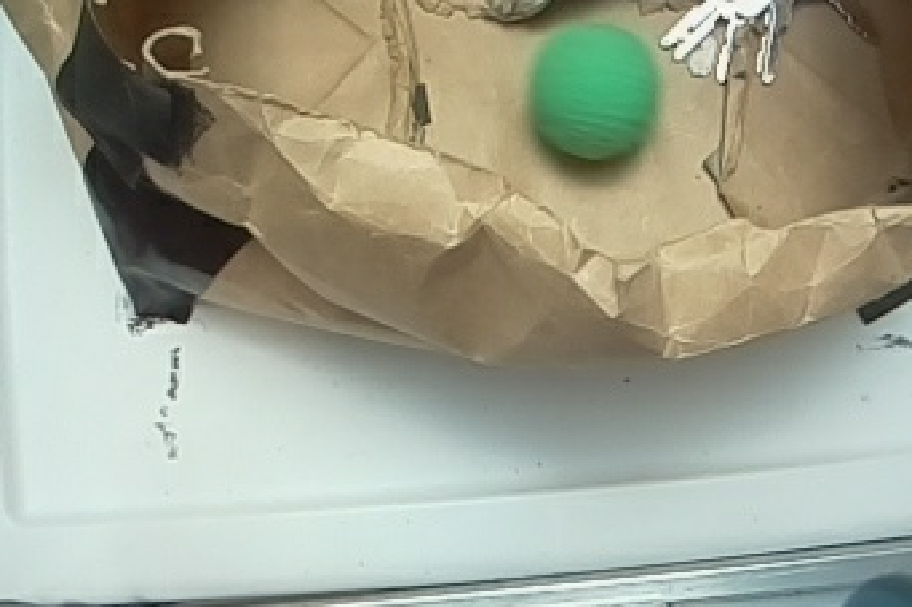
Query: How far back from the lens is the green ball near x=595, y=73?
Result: About 267 mm
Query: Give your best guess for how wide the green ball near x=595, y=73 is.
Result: About 40 mm
